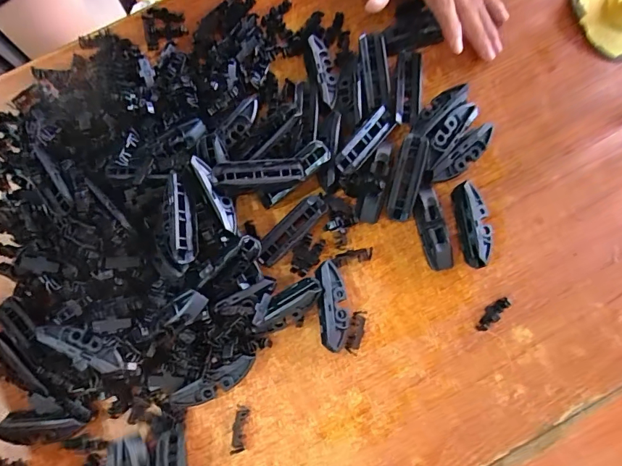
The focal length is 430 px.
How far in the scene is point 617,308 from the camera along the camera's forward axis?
0.357 m

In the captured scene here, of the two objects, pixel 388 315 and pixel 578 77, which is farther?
pixel 578 77

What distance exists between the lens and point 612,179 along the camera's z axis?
1.232ft

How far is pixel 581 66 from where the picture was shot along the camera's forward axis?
399 mm

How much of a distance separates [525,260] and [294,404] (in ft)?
0.745

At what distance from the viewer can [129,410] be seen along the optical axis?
343 mm

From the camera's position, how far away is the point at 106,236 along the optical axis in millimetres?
337

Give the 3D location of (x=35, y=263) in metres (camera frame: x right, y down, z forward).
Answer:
(-0.214, 0.023, 0.332)

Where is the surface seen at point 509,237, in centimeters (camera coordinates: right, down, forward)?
(17.1, 0.4, 36.7)

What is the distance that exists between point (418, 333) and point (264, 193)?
0.576 feet

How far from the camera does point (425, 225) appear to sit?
14.06 inches

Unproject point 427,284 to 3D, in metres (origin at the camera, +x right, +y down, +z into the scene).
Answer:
(0.098, 0.043, 0.359)

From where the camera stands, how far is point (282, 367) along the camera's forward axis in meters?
0.350

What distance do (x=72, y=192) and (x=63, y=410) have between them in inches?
6.77

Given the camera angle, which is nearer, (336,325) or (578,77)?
(336,325)

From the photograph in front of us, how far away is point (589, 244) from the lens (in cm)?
37.1

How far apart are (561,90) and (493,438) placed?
1.028 ft

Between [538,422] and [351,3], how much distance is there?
40.6 cm

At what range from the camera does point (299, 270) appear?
35.8cm

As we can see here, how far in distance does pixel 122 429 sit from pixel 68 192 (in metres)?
0.196
